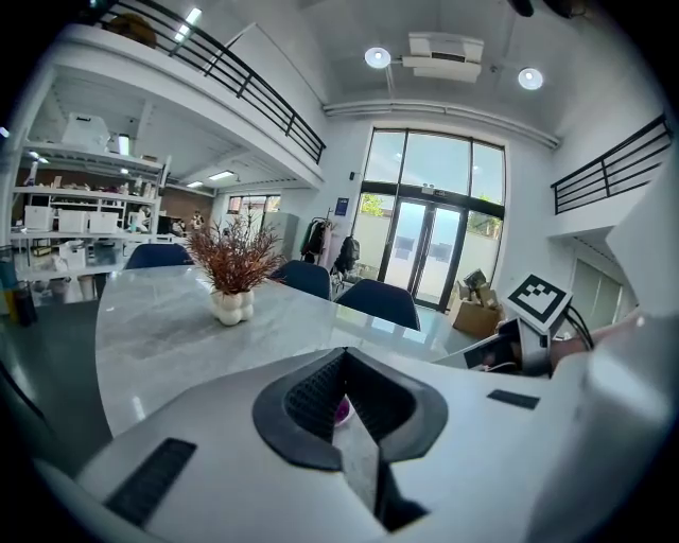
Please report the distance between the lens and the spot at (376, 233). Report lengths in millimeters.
That's 3790 mm.

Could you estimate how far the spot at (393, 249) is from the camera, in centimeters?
The depth is 369.6 cm.

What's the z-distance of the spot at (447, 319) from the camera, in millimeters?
About 2974 mm.

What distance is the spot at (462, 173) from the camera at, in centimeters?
Roughly 295.9 cm.

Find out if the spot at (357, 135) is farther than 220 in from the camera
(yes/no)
no

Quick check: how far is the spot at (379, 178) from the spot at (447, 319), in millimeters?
Straight line: 3655 mm.

